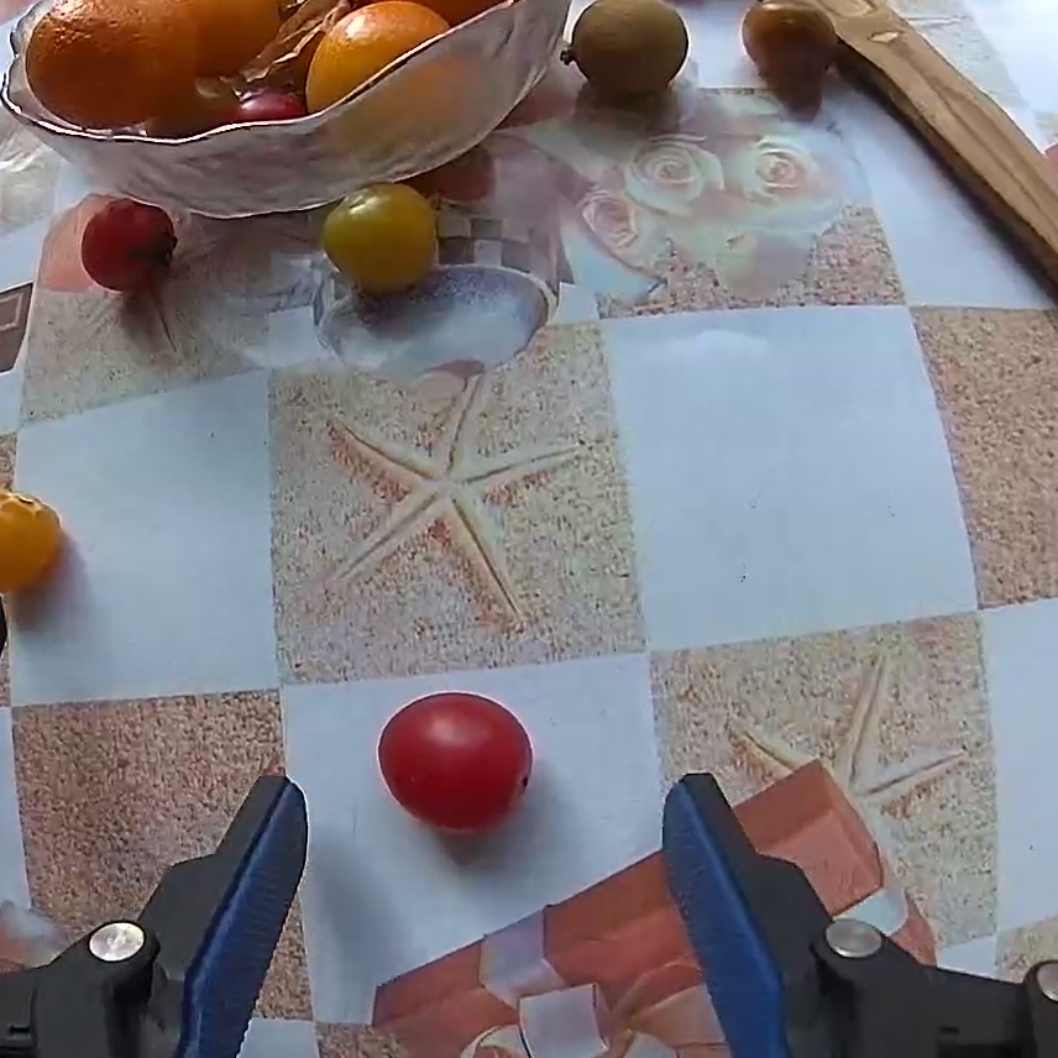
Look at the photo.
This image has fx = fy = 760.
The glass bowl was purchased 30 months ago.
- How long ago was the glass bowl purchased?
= 30 months ago
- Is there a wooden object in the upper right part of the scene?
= Yes, there is.
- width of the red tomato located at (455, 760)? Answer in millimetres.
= 24
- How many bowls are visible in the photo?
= One
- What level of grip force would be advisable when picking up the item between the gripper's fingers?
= A light, gentle grip
